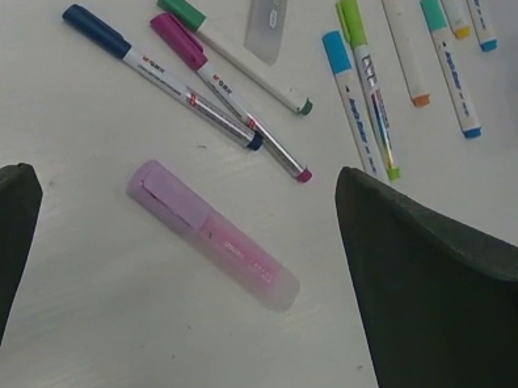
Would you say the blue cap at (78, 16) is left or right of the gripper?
I'm going with left.
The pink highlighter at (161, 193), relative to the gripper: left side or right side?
Going by the photo, left.
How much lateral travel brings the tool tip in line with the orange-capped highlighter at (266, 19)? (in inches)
Estimate: 1.8 in right.
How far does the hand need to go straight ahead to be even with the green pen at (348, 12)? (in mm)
Around 221 mm forward.
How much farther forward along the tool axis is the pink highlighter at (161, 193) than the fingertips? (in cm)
Close to 6.1 cm.
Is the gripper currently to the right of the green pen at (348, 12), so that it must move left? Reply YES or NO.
NO
